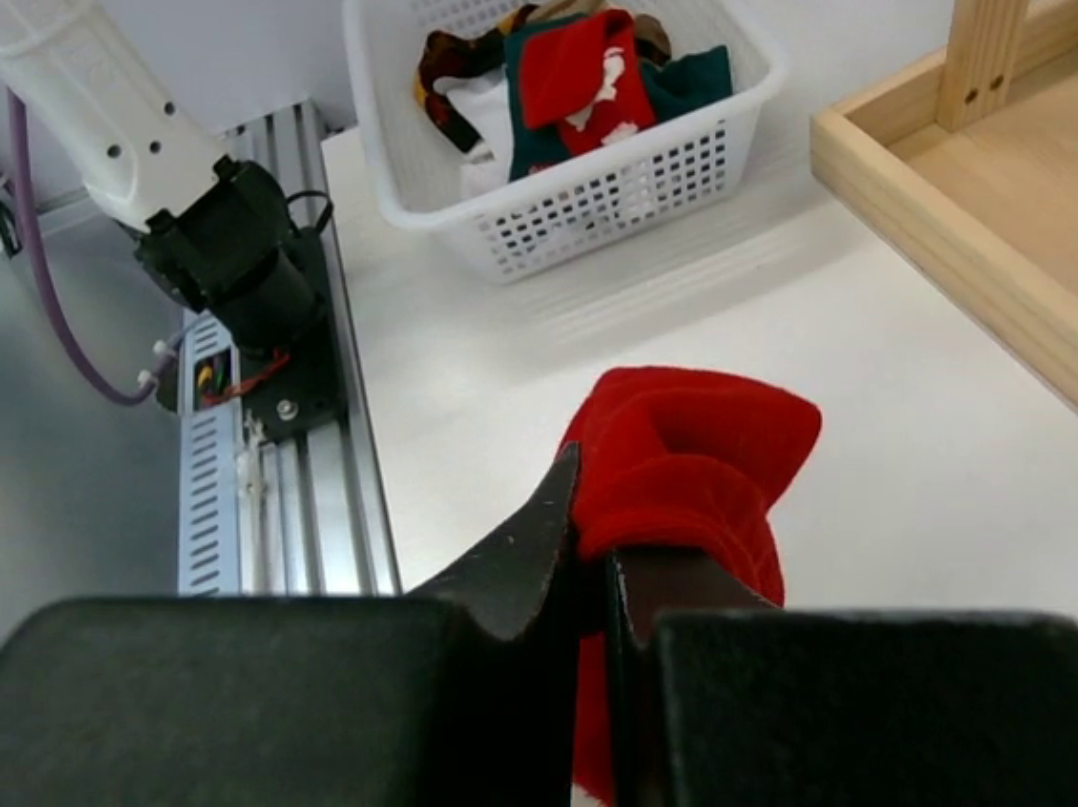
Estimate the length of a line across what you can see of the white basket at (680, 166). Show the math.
Real size ≈ 26.3 cm
Opposite edges: (366, 156), (747, 8)
Apparent size = √((747 - 366)² + (156 - 8)²) = 409 px
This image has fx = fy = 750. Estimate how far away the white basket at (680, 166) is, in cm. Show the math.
Distance from the camera = focal length × real size / apparent size = 750 × 26.3 / 409 = 48.2 cm
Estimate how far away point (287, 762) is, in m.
0.030
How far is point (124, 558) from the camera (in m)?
0.461
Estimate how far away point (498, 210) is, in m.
0.433
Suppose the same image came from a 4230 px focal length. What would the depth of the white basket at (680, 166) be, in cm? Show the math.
Distance from the camera = focal length × real size / apparent size = 4230 × 26.3 / 409 = 272.0 cm
